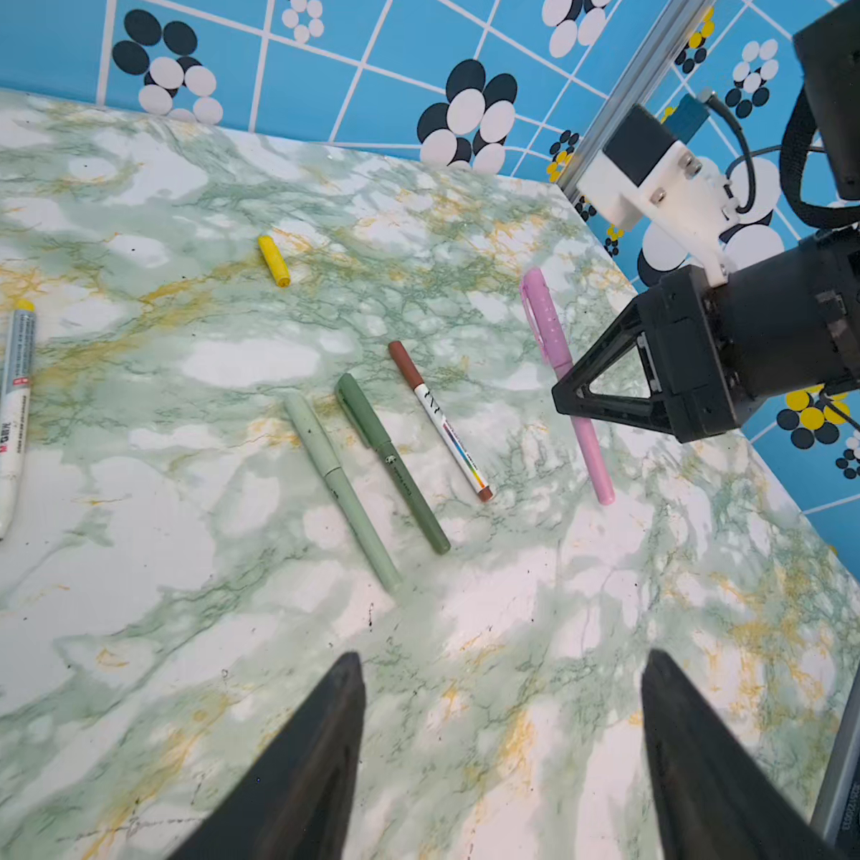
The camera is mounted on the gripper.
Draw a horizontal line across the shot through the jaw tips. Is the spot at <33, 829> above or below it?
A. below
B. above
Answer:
A.
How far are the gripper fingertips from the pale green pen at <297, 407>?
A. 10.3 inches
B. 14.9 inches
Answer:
A.
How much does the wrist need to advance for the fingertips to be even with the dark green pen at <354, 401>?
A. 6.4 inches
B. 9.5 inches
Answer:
B.
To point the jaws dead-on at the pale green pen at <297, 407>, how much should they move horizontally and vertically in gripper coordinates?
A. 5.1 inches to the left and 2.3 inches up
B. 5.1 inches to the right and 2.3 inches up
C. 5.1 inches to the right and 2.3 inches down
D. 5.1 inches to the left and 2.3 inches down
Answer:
D.
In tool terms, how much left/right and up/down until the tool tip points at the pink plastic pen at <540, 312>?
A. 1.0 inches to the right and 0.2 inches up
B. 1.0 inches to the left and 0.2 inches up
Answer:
A.
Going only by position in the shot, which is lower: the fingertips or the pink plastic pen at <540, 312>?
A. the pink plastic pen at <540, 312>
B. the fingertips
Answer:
B.
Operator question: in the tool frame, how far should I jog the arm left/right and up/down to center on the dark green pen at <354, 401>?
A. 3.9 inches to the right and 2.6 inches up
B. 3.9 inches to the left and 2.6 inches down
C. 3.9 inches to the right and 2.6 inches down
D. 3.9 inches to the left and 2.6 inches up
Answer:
B.
